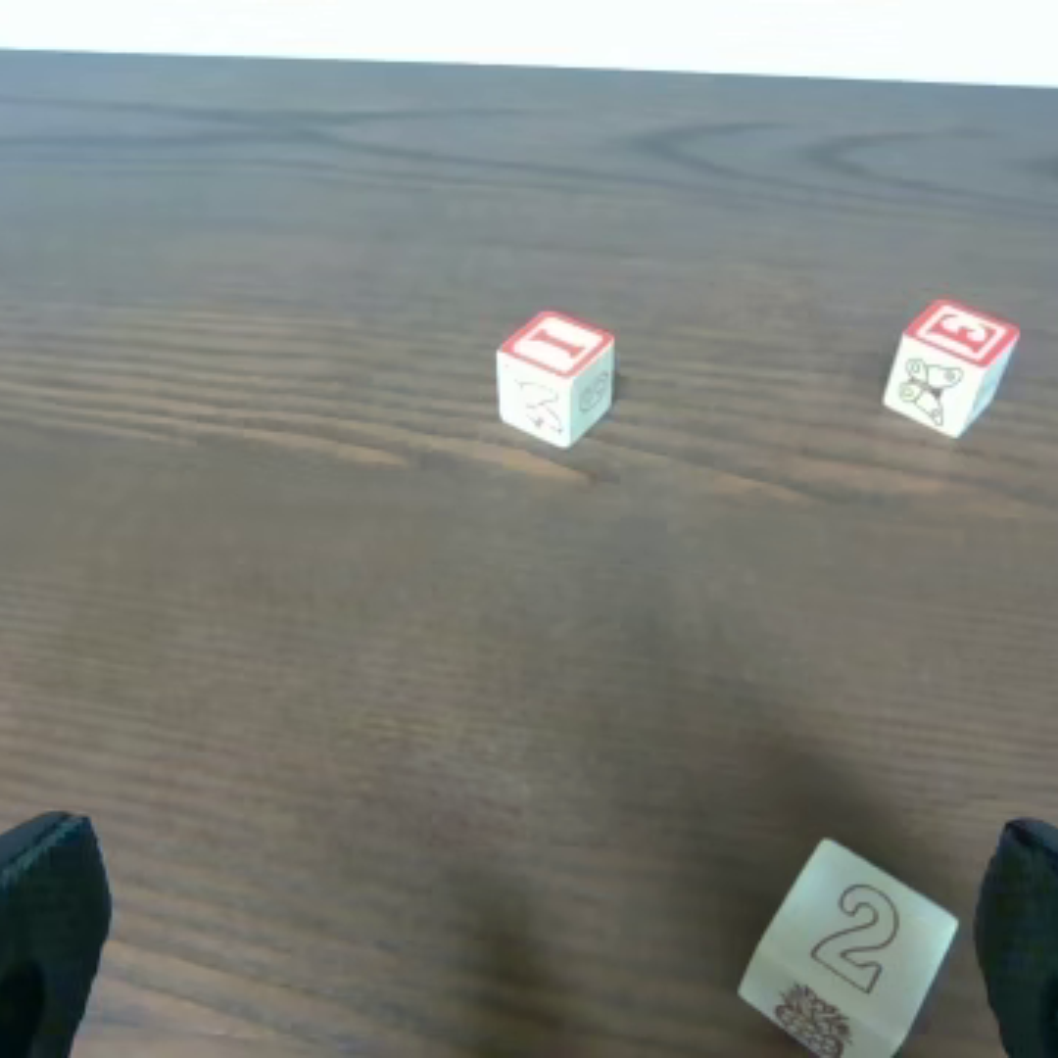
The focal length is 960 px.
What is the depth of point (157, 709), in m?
0.261
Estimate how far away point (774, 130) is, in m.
0.497
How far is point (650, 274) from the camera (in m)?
0.404
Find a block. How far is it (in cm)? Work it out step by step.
Location: (556, 362)
Edge pixels: (555, 312), (555, 445)
Apparent span = 445 - 312 = 133 px
Actual span ~ 4.6 cm
Distance from the camera = focal length * actual span / apparent span = 960 * 4.6 / 133 = 33.2 cm
